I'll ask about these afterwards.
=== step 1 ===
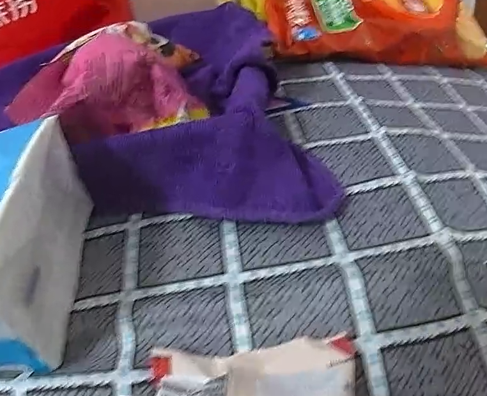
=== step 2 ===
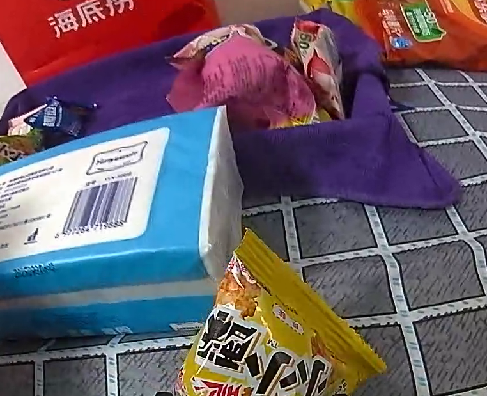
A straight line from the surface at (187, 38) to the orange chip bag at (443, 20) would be 230 millimeters long.
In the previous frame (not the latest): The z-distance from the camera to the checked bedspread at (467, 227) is 152 millimeters.
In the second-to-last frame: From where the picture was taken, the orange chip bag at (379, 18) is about 272 millimeters away.
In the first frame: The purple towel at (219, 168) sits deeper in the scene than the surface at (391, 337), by 46 millimeters.
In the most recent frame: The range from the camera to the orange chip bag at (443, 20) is 287 millimeters.
